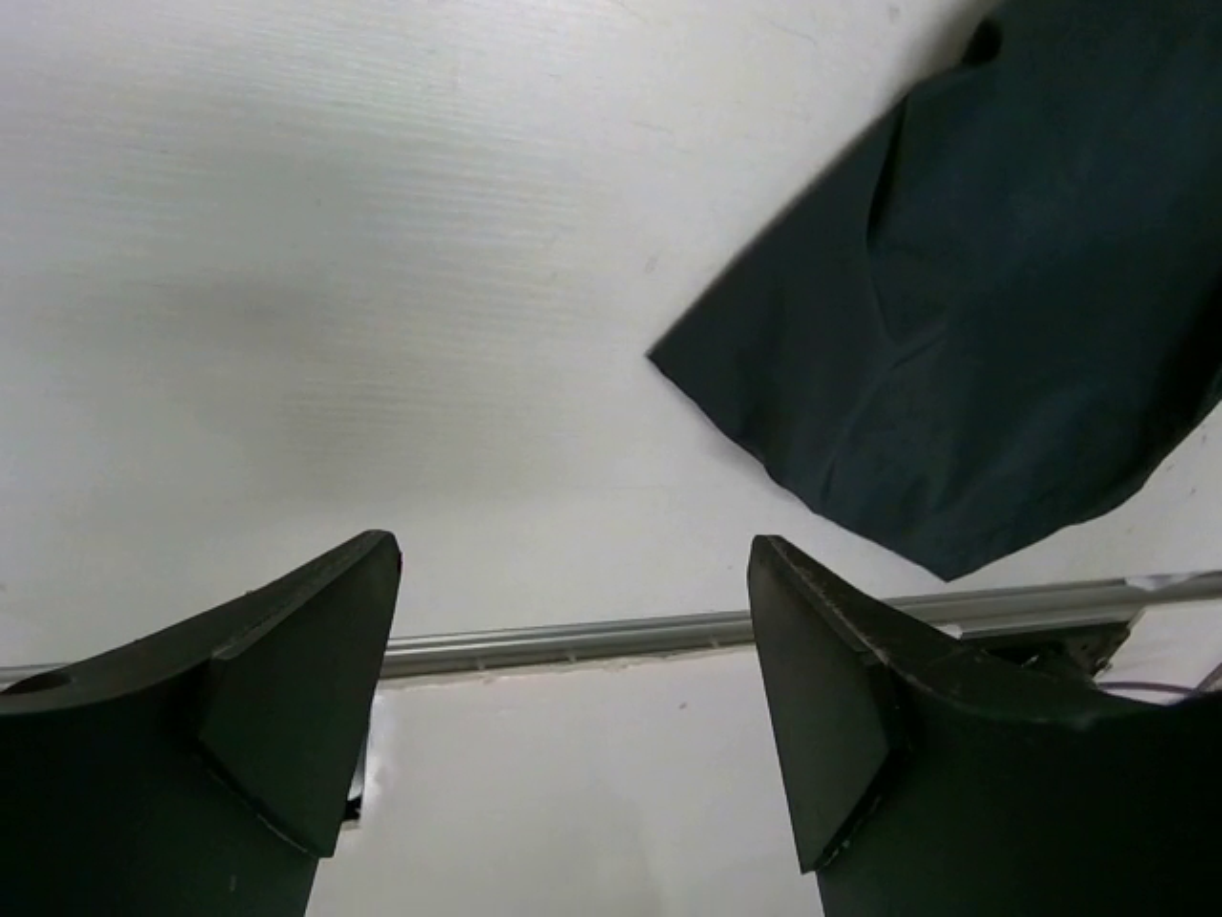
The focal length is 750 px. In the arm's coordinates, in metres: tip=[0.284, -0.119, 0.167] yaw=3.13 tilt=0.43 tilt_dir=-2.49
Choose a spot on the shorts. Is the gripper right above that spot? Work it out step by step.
Shorts: pixel (993, 325)
Where the gripper would land: (438, 271)
Offset right in the image ~ 0.248 m
Offset up in the image ~ -0.051 m
Image right, in the arm's axes = (cos(yaw), sin(yaw)) = (cos(3.13), sin(3.13)) = (-1.000, 0.012)
Image up, in the arm's axes = (-sin(yaw), cos(yaw)) = (-0.012, -1.000)
Move = offset right * image right + offset up * image up = 0.248 * (-1.000, 0.012) + (-0.051) * (-0.012, -1.000) = (-0.247, 0.054) m
Goal = tip + move = (0.284, -0.119) + (-0.247, 0.054) = (0.037, -0.065) m
Length of the move = sqrt((-0.247)**2 + 0.054**2) = 0.253 m
Lined up (within 0.02 m)? 0.253 >= 0.02, so no
